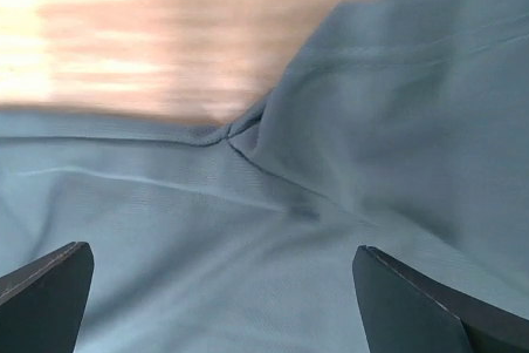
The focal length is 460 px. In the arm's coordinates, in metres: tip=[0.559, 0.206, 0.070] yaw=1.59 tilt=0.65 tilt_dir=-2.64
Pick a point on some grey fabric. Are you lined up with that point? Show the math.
Grey fabric: at (427, 133)
Spot straight below the gripper: (254, 209)
Gap right in the image ≈ 0.061 m
Gap up in the image ≈ 0.036 m
Image right, in the arm's axes = (cos(yaw), sin(yaw)) = (cos(1.59), sin(1.59)) = (-0.019, 1.000)
Image up, in the arm's axes = (-sin(yaw), cos(yaw)) = (-1.000, -0.019)
Move = gap right × image right + gap up × image up = 0.061 × (-0.019, 1.000) + 0.036 × (-1.000, -0.019) = (-0.037, 0.060) m
New position = tip + move = (0.559, 0.206) + (-0.037, 0.060) = (0.522, 0.266) m
Length of the move = √((-0.037)² + 0.060²) = 0.070 m
Lined up (within 0.02 m)? 0.070 ≥ 0.02, so no
